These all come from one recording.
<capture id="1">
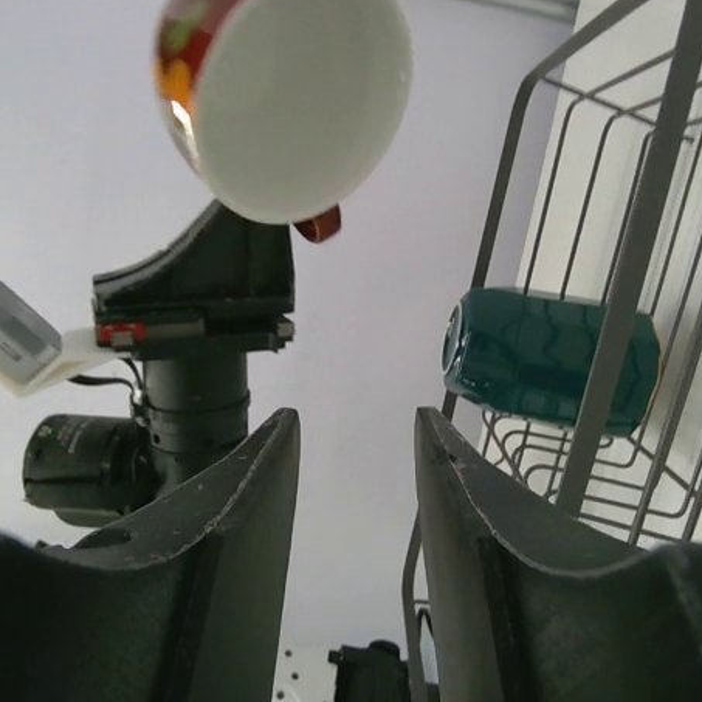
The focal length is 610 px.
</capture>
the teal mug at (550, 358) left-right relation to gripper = right
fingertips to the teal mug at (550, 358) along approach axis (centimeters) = 12.9
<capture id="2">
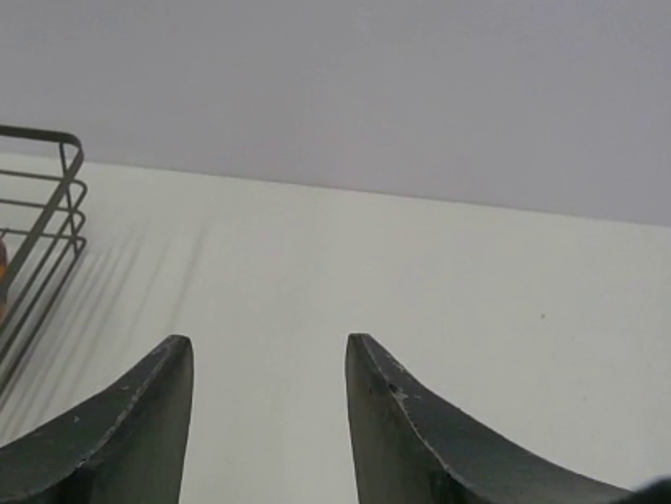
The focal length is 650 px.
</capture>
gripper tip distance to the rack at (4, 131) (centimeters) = 41.3
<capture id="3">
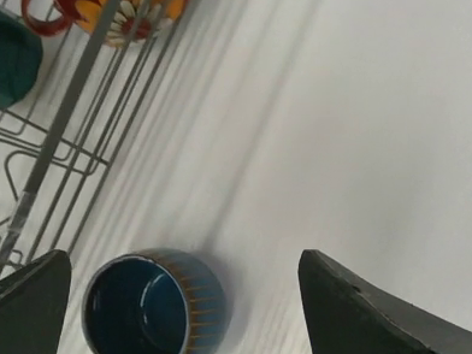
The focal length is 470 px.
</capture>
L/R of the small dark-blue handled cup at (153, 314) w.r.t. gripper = left
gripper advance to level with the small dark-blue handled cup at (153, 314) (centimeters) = 7.0
